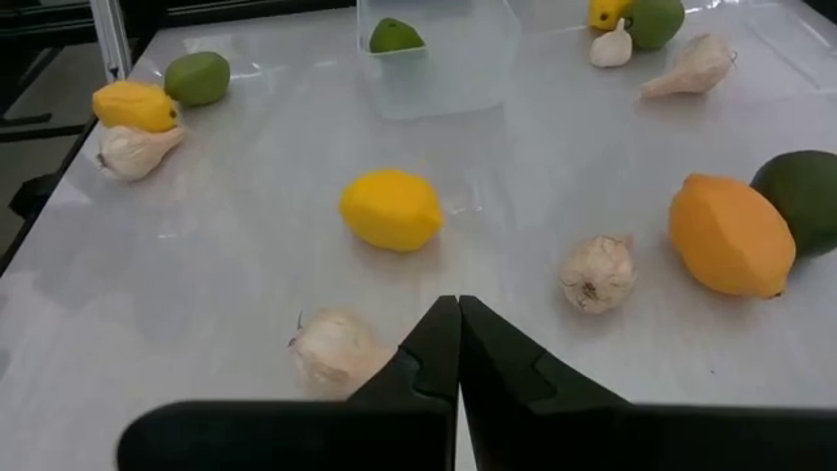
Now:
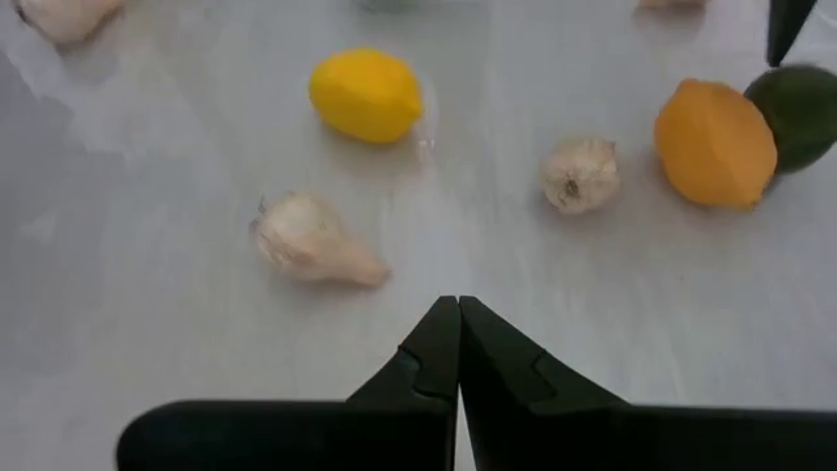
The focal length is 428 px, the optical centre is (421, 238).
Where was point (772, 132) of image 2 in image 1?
[784, 219]
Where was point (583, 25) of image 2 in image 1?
[589, 122]
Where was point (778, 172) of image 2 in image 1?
[801, 257]
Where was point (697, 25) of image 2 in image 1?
[700, 112]
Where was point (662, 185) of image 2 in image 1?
[682, 273]
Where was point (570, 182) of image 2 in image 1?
[587, 284]
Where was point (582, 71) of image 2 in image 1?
[592, 166]
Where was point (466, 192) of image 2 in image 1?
[489, 294]
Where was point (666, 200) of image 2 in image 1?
[688, 289]
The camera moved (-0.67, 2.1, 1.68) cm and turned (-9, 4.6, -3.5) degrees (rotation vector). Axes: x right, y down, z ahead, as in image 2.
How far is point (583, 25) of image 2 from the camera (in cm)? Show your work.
Same point in image 1: (589, 122)
Lens distortion: small
Without the rotation = (589, 122) rotated by (9, -4.6, 3.5) degrees = (567, 61)
Shift in y = 61 − 25 = 36 px
Pixels from centre = 61 − 238 = -177 px
Depth = (focal length × move down − pixels from centre × move ahead) ÷ shift = (428 × 2.1 − (-177) × 1.68) ÷ 36 = (898.8 − (-297.36)) ÷ 36 = 1196.16 ÷ 36 = 33.2 cm
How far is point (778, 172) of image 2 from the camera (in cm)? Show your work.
Same point in image 1: (801, 257)
Lens distortion: small
Without the rotation = (801, 257) rotated by (9, -4.6, 3.5) degrees = (744, 211)
Shift in y = 211 − 172 = 39 px
Pixels from centre = 211 − 238 = -27 px
Depth = (focal length × move down − pixels from centre × move ahead) ÷ shift = (428 × 2.1 − (-27) × 1.68) ÷ 39 = (898.8 − (-45.36)) ÷ 39 = 944.16 ÷ 39 = 24.2 cm
